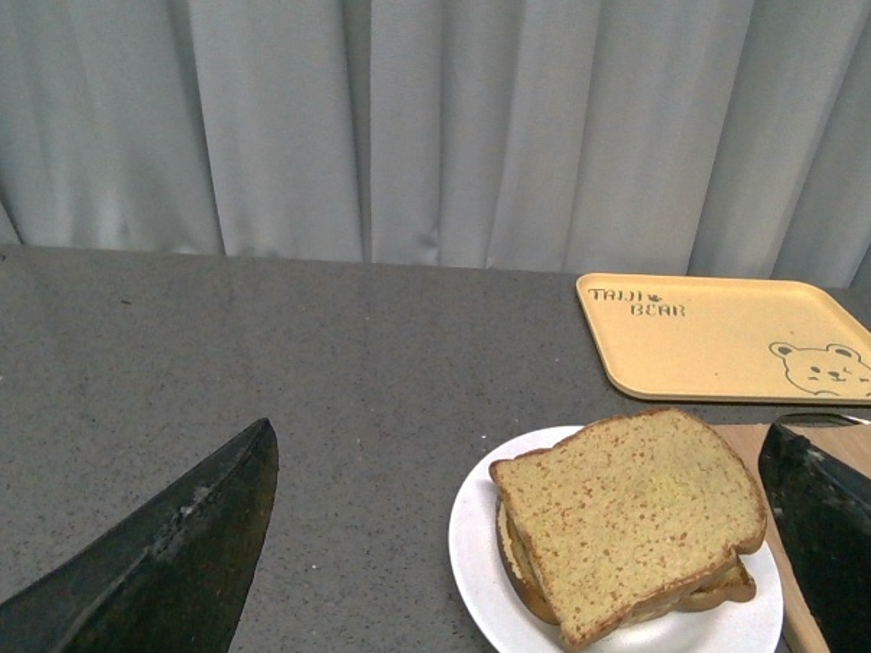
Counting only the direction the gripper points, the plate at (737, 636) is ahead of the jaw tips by 0.111 m.
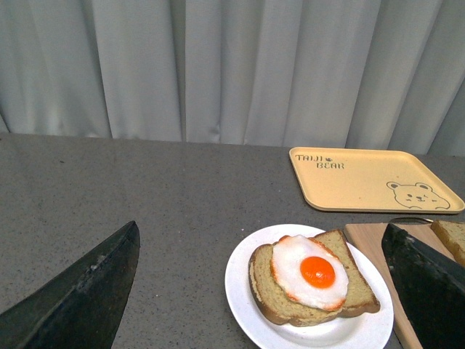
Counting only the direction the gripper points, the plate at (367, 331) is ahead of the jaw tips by 0.113 m.
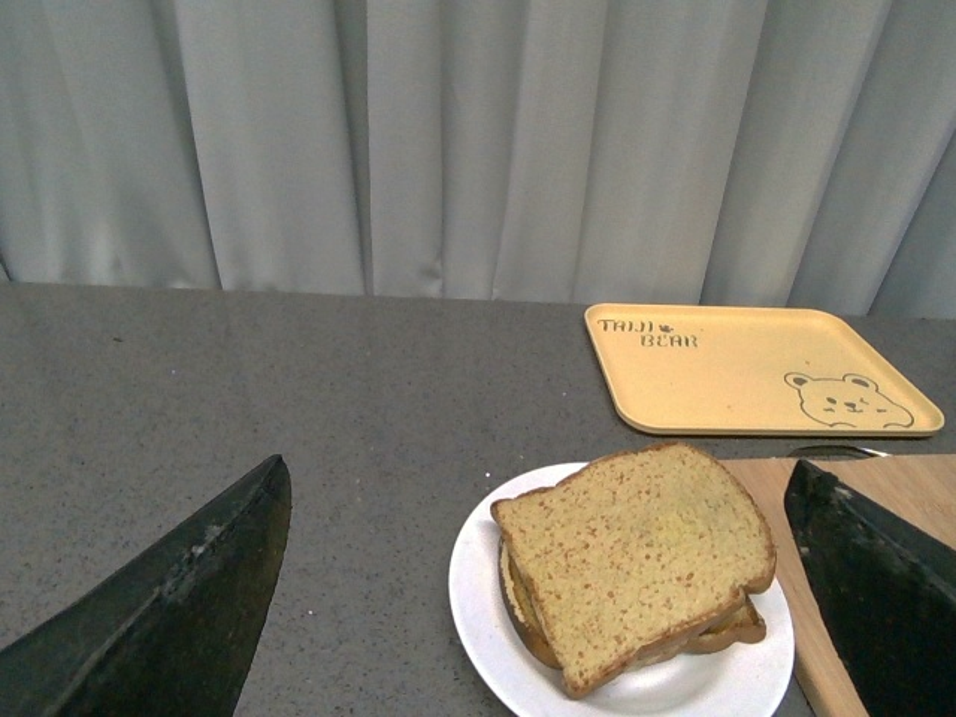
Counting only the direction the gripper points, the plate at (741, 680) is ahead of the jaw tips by 0.111 m.
